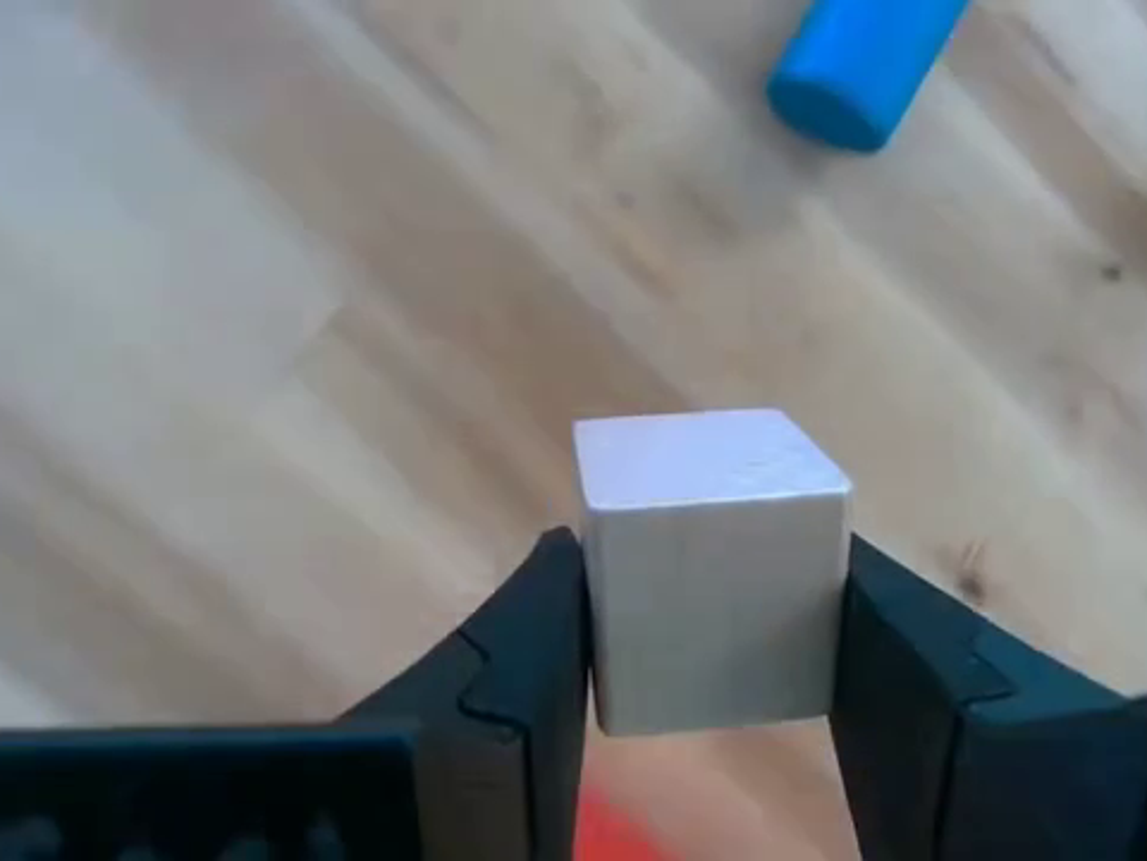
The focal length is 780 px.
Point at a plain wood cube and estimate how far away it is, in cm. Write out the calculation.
Position in the image: (713, 486)
Edges: (589, 579), (844, 559)
Span in the image = √((844 − 589)² + (579 − 559)²) = 256 px
Real span ≈ 2.8 cm
Distance from the camera = focal length × real span ÷ span in the image = 780 × 2.8 ÷ 256 = 8.5 cm
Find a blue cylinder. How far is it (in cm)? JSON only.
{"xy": [856, 63], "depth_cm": 16.0}
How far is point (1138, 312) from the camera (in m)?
0.201
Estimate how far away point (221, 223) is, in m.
0.181
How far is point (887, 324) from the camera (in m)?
0.196
